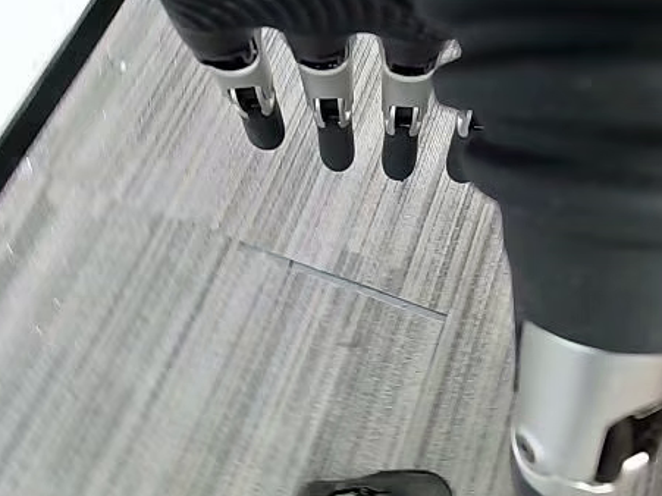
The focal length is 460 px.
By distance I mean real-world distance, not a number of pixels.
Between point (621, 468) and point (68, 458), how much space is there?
649 mm

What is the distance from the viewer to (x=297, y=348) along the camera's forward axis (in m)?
0.609

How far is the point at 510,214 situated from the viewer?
0.218 feet

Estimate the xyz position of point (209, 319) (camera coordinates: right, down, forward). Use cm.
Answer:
(-16.3, 9.7, 62.7)

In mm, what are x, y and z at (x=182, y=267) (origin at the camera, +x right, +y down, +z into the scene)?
(-204, 28, 653)

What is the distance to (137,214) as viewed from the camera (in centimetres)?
68.3

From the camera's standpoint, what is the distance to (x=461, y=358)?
23.46 inches

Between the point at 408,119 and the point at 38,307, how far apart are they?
2.113ft

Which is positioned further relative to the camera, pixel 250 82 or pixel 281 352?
pixel 281 352

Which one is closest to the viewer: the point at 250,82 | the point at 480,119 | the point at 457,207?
the point at 480,119

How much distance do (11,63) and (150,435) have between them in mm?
535

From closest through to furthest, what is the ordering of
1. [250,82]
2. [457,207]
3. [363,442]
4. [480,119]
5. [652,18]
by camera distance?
[652,18]
[480,119]
[250,82]
[363,442]
[457,207]

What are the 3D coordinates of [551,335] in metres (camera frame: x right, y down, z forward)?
(0.034, 0.014, 0.069)

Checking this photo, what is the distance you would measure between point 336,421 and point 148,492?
238 mm

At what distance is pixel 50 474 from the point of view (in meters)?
0.566

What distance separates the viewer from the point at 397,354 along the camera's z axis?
0.602 meters

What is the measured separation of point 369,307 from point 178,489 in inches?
12.78

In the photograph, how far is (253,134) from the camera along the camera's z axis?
0.595ft

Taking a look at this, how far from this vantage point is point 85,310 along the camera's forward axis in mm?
636

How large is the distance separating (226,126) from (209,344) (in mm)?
333

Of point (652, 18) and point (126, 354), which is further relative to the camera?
point (126, 354)

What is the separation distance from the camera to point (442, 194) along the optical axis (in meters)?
0.680

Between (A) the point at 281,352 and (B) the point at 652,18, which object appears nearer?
(B) the point at 652,18
